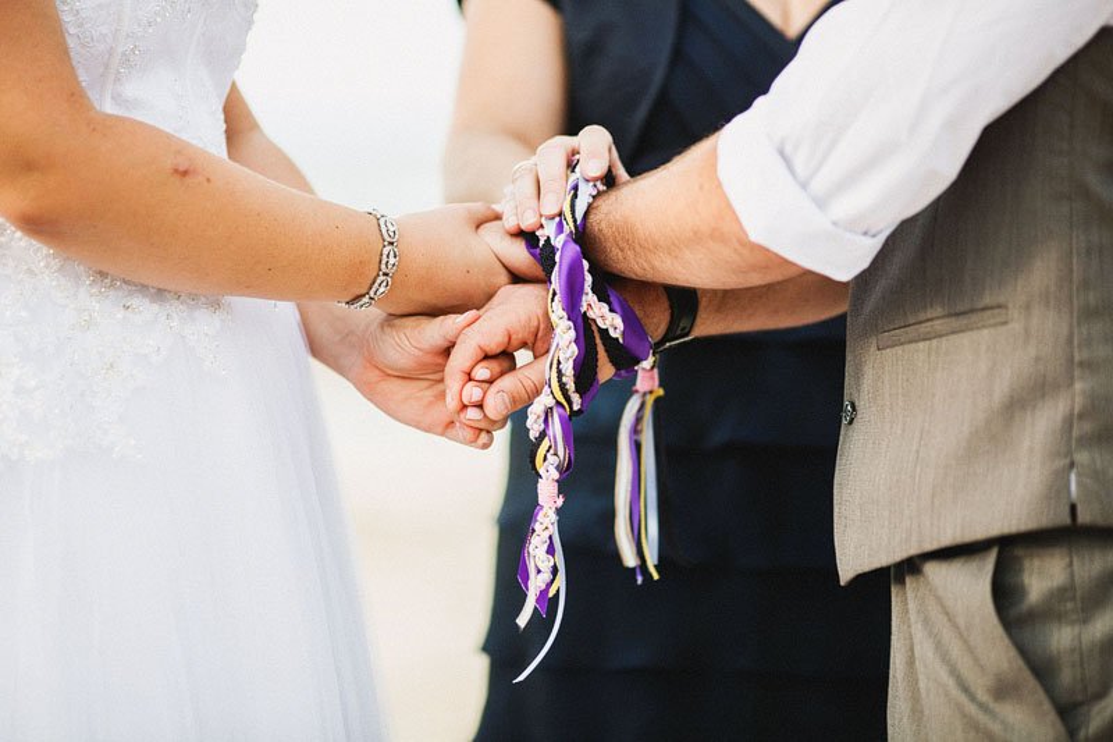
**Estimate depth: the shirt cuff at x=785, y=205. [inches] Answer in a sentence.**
From the look of it, the shirt cuff at x=785, y=205 is 41.4 inches from the camera.

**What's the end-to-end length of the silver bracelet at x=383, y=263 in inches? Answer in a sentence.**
The object referred to as the silver bracelet at x=383, y=263 is roughly 2.5 inches long.

